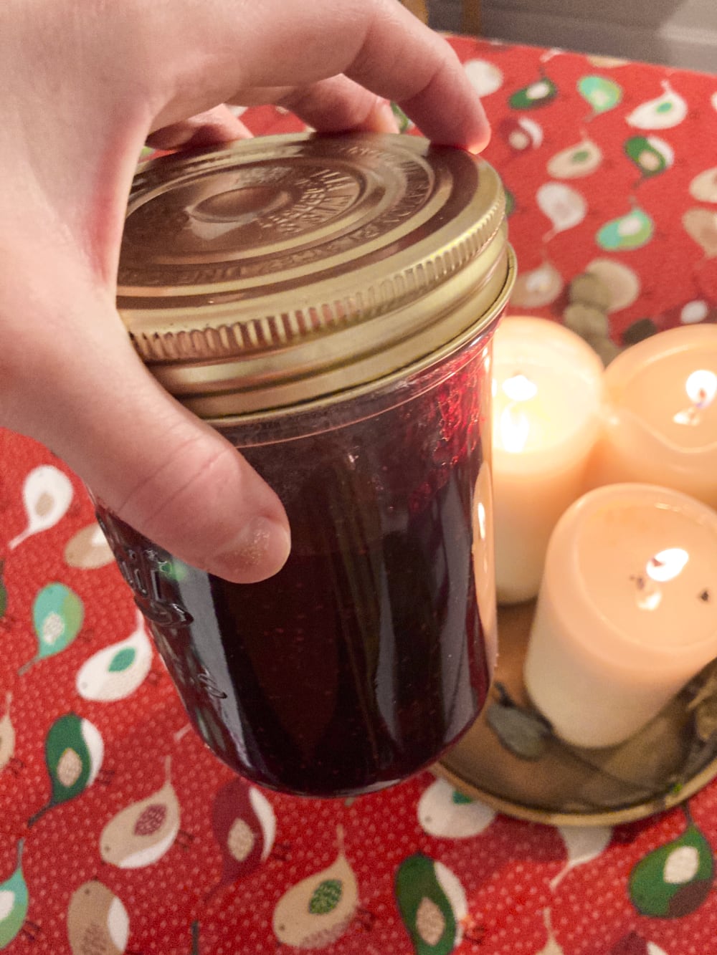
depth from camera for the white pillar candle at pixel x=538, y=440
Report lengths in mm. approx. 409 millimetres
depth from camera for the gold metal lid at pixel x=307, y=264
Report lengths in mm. approx. 210 millimetres
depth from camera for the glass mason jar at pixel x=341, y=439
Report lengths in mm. approx. 228 millimetres
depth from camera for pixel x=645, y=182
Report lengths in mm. approx. 520 millimetres
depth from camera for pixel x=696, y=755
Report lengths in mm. approx. 379 millimetres
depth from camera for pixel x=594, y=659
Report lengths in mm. approx. 339 millimetres
